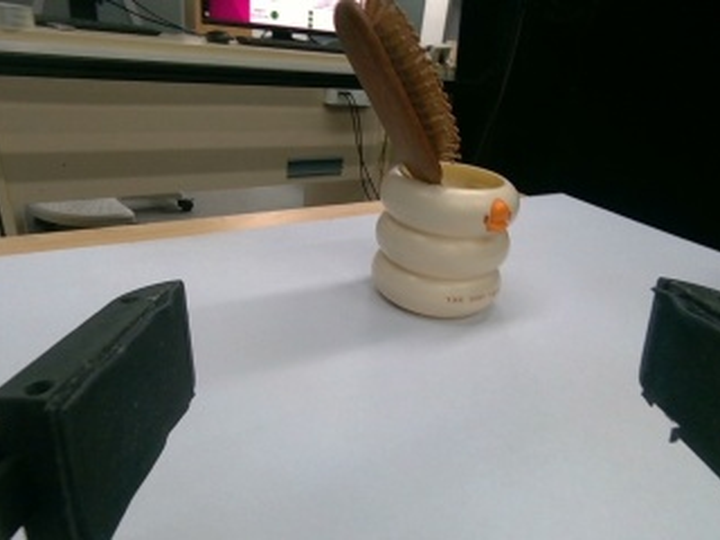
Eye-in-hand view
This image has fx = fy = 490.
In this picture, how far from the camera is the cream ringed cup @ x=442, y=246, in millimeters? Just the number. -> 339
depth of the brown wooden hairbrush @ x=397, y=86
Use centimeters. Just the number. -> 29.2
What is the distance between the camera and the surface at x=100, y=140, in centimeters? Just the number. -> 131.1
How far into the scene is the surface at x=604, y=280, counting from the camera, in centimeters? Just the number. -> 46.3
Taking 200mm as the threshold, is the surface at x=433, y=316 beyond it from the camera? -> Yes
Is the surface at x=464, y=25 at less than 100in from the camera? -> Yes
